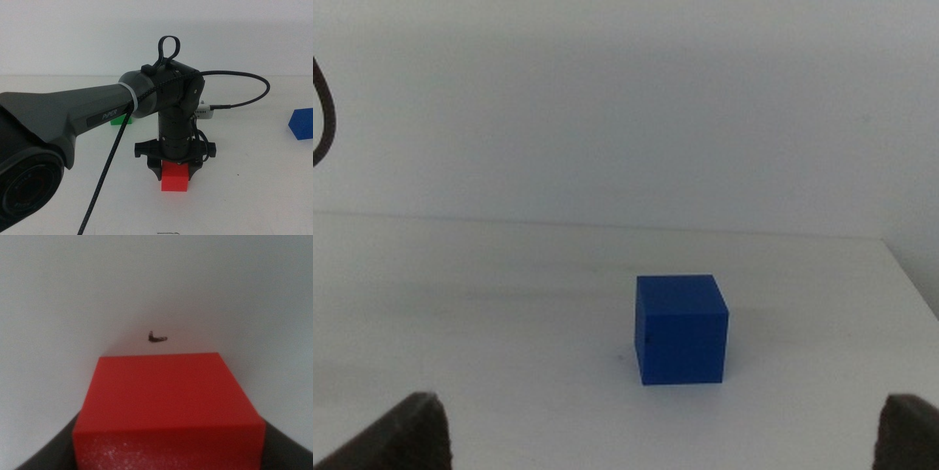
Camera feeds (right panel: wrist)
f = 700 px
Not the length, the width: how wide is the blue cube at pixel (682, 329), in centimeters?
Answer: 5.5 centimeters.
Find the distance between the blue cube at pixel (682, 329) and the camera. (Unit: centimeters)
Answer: 41.5 centimeters.
